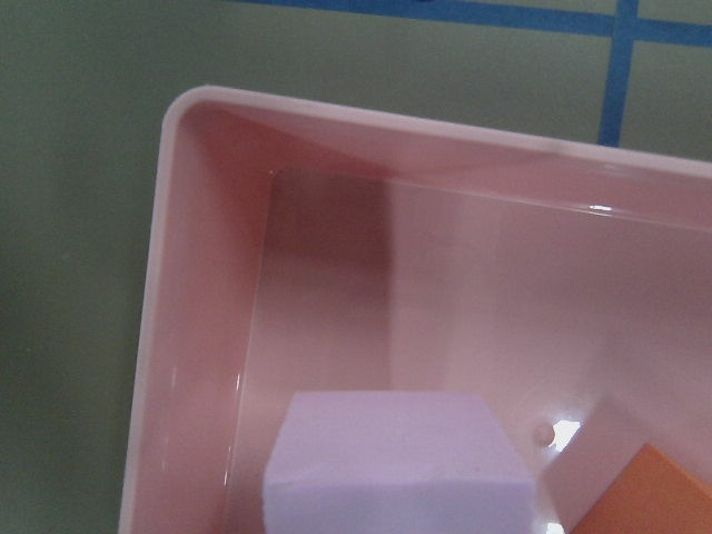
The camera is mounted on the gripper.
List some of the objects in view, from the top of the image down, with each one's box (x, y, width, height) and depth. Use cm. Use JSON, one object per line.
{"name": "pink plastic bin", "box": [119, 87, 593, 447], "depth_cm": 25.4}
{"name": "light purple block", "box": [263, 392, 272, 142], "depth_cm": 10.1}
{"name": "orange block", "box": [572, 445, 140, 89], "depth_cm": 23.1}

